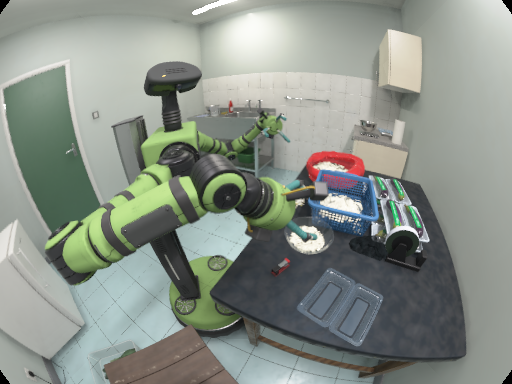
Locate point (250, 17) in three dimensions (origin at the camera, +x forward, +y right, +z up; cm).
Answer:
(192.0, -8.1, 256.8)

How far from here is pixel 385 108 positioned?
5.927ft

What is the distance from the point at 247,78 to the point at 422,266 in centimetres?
294.0

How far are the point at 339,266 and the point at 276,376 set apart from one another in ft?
2.71

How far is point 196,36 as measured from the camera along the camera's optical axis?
2.33 meters

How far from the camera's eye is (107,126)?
1681 millimetres

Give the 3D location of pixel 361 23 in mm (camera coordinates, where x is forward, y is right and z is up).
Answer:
(1372, 1294, 2066)

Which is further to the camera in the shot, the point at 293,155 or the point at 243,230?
the point at 293,155

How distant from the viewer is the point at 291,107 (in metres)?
2.43

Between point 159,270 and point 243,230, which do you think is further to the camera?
point 243,230

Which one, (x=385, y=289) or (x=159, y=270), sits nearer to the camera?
(x=385, y=289)

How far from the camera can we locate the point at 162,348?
1.791 ft

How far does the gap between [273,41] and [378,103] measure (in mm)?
1634

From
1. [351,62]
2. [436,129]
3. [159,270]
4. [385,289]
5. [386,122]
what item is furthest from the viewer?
[386,122]

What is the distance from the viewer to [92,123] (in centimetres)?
148.7

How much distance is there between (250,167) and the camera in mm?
2581

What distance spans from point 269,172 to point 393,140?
1.85 m

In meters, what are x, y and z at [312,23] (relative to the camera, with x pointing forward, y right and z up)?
(1.657, 0.730, 2.177)

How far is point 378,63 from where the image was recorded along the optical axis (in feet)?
5.13

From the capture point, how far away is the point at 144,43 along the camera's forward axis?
1652mm

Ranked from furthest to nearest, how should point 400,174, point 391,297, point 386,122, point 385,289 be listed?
point 386,122, point 400,174, point 385,289, point 391,297

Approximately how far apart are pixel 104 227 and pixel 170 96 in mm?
469

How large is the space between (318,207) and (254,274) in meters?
0.32
